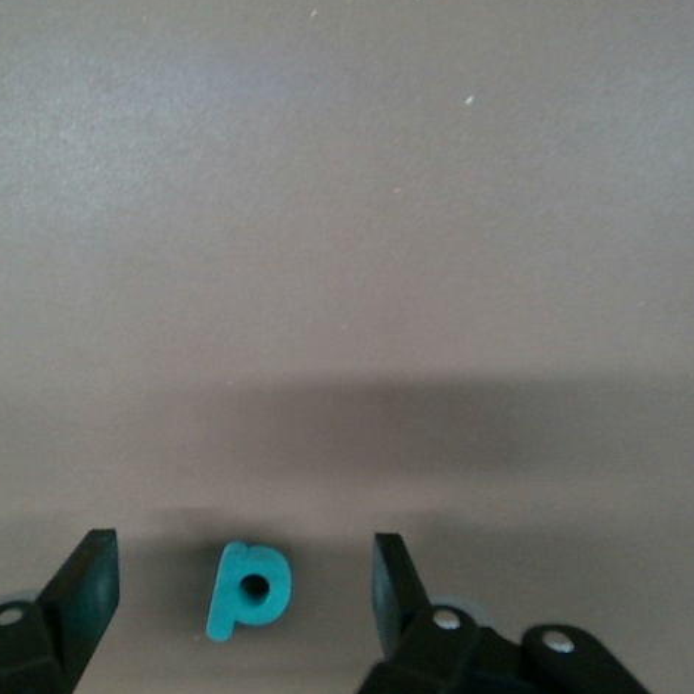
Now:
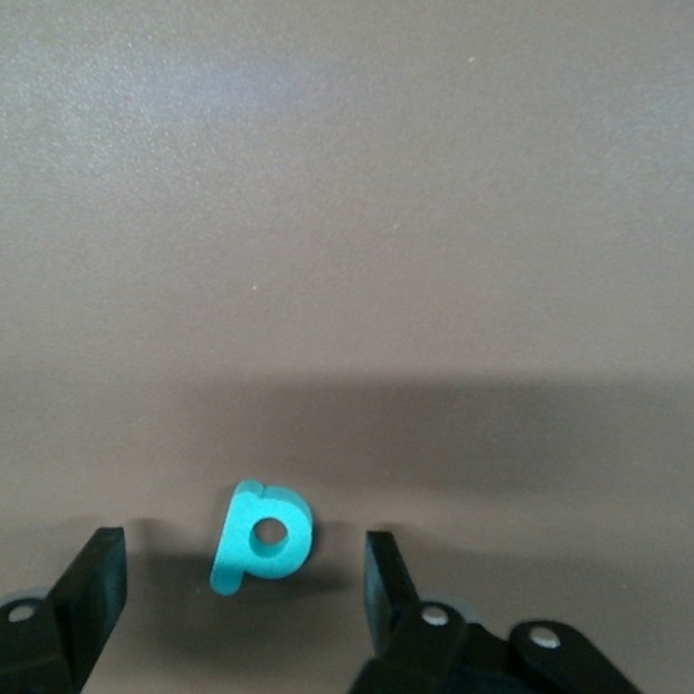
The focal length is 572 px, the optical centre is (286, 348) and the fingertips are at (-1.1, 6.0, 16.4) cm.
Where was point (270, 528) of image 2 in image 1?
[255, 583]
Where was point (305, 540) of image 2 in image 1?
[285, 590]
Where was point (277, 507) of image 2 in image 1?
[260, 564]
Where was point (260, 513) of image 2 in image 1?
[245, 570]
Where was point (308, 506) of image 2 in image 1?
[287, 555]
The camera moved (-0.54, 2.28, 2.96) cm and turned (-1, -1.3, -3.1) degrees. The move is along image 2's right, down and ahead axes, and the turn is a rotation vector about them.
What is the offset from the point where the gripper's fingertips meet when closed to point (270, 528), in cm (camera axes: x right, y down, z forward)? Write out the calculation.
Same point in image 1: (255, 583)
Lens distortion: small
Corrected for the turn = (255, 583) rotated by (1, 1.3, 3.1) degrees = (256, 569)
Shift in y = 569 − 528 = 41 px
Pixels from centre = 569 − 348 = 221 px
Depth = (focal length × move down − pixels from centre × move ahead) / shift = (572 × 2.28 − 221 × 2.96) / 41 = (1304.16 − 654.16) / 41 = 650 / 41 = 15.9 cm
Right of the camera = (x − centre x) × depth / focal length = (270 − 286) × 15.9 / 572 = -0.4 cm
Down from the camera = (y − centre y) × depth / focal length = (528 − 348) × 15.9 / 572 = 5.0 cm
From the fingertips = (right, down, depth) − fingertips = (-0.4, 5.0, 15.9) − (-1.1, 6.0, 16.4) = (0.7, -1.0, -0.5) cm
Would closing now pinch that exact spot? maybe
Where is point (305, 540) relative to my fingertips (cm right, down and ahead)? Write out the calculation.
Same point in image 1: (285, 590)
Lens distortion: small
Corrected for the turn = (285, 590) rotated by (1, 1.3, 3.1) degrees = (285, 578)
Shift in y = 578 − 540 = 38 px
Pixels from centre = 578 − 348 = 230 px
Depth = (focal length × move down − pixels from centre × move ahead) / shift = (572 × 2.28 − 230 × 2.96) / 38 = (1304.16 − 680.8) / 38 = 623.36 / 38 = 16.4 cm
Right of the camera = (x − centre x) × depth / focal length = (305 − 286) × 16.4 / 572 = 0.5 cm
Down from the camera = (y − centre y) × depth / focal length = (540 − 348) × 16.4 / 572 = 5.5 cm
From the fingertips = (right, down, depth) − fingertips = (0.5, 5.5, 16.4) − (-1.1, 6.0, 16.4) = (1.6, -0.5, 0.0) cm
Would closing now pinch that exact spot? yes
